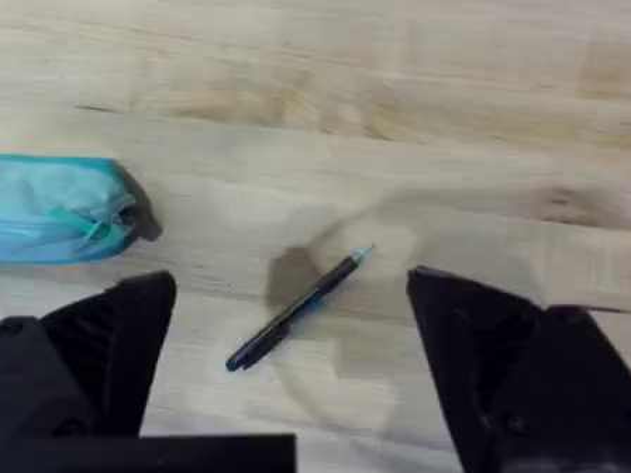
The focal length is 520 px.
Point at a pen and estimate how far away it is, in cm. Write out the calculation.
Location: (271, 335)
Edge pixels: (230, 370), (374, 244)
Size in pixels = √((374 - 230)² + (370 - 244)²) = 191 px
Real size ≈ 14.6 cm
Distance = focal length × real size / size in pixels = 520 × 14.6 / 191 = 39.7 cm
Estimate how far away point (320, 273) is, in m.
0.395
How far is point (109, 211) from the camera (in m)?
0.361
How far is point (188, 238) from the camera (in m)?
0.407
